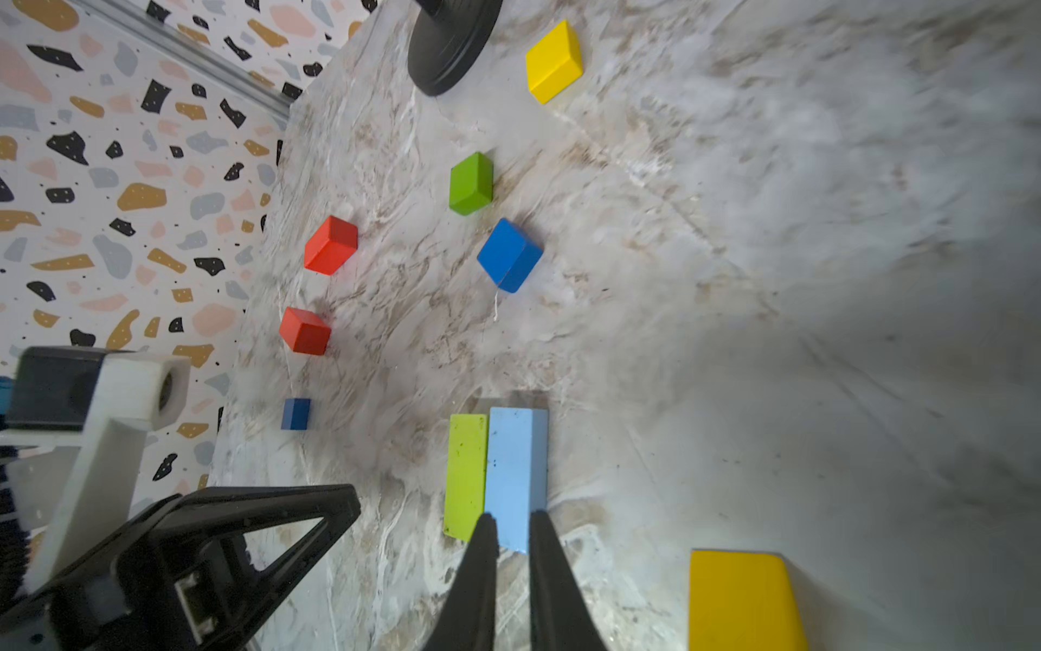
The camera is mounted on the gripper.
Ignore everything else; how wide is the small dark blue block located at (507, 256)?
About 33 mm.
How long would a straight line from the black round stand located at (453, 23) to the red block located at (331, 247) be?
About 220 mm.
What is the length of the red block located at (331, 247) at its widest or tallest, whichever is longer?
About 67 mm.
